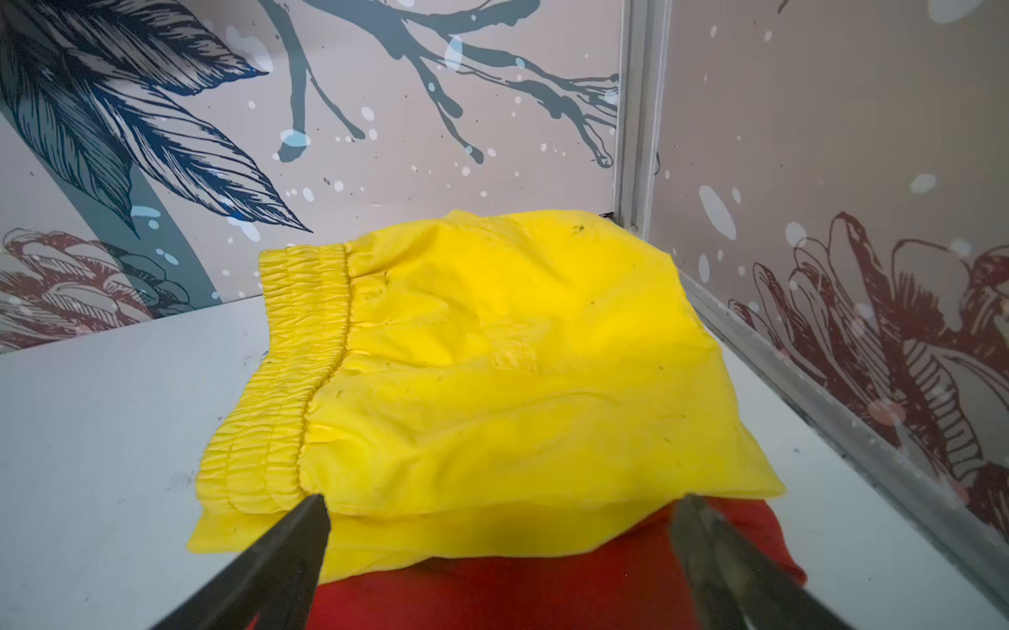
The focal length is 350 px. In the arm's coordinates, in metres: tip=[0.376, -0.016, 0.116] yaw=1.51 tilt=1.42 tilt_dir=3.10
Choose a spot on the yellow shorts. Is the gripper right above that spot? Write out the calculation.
Yellow shorts: pixel (492, 388)
Spot straight below the gripper: (520, 626)
Offset right in the picture ≈ -0.008 m
Offset up in the picture ≈ 0.084 m
Picture right, in the arm's axes = (cos(yaw), sin(yaw)) = (cos(1.51), sin(1.51)) = (0.061, 0.998)
Picture up, in the arm's axes = (-sin(yaw), cos(yaw)) = (-0.998, 0.061)
Move = offset right × picture right + offset up × picture up = -0.008 × (0.061, 0.998) + 0.084 × (-0.998, 0.061) = (-0.084, -0.003) m
New position = tip + move = (0.376, -0.016) + (-0.084, -0.003) = (0.292, -0.019) m
Length of the move = √((-0.084)² + (-0.003)²) = 0.084 m
Lined up (within 0.02 m)? 0.084 ≥ 0.02, so no
